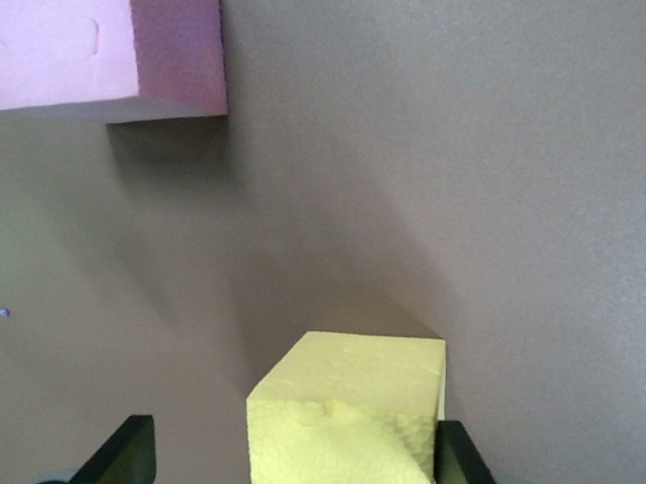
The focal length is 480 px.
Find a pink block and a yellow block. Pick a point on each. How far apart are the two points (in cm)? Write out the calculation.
Pink block: at (93, 41), depth ≈ 14.7 cm
Yellow block: at (345, 413), depth ≈ 14.1 cm
Offset across the image ≈ 13.7 cm
Depth offset = 14.7 - 14.1 = 0.6 cm
Straight-line distance = sqrt(offset across the image^2 + depth offset^2) = sqrt(13.7^2 + 0.6^2) = 13.7 cm
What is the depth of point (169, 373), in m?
0.23
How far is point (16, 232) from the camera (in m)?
0.24
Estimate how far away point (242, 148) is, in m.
0.20
